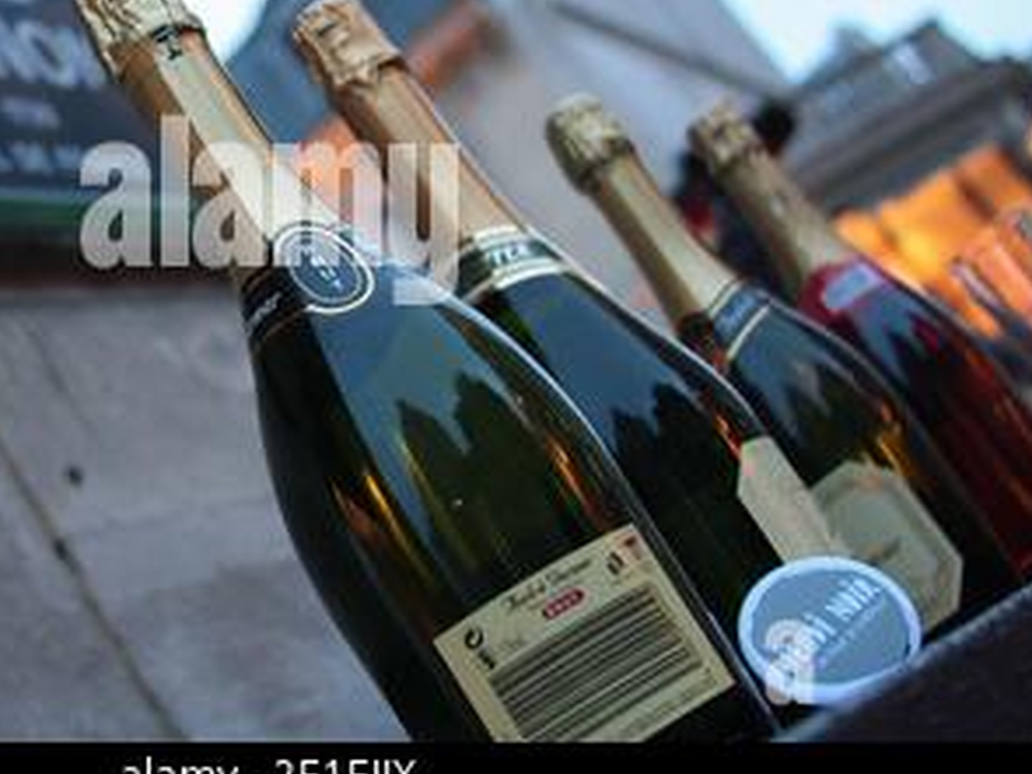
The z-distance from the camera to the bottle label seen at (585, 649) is 0.64 m.
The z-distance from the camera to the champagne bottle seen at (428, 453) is 0.76 m.
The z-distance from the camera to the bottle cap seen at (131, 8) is 0.80 m.
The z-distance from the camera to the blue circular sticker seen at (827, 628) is 0.65 m.
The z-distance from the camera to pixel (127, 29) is 0.80 m.
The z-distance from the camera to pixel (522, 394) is 0.78 m.
